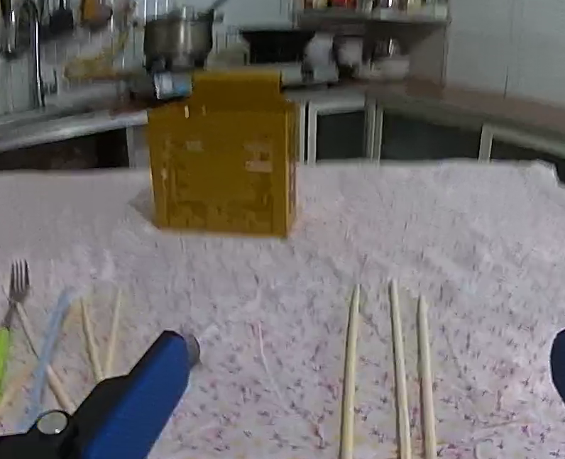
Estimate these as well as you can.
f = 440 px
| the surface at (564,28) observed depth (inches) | 53.0 |
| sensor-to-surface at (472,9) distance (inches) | 66.1 |
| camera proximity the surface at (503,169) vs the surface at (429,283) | surface at (429,283) |
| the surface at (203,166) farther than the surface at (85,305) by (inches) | 4.0 |
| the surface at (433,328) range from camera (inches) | 12.4 |
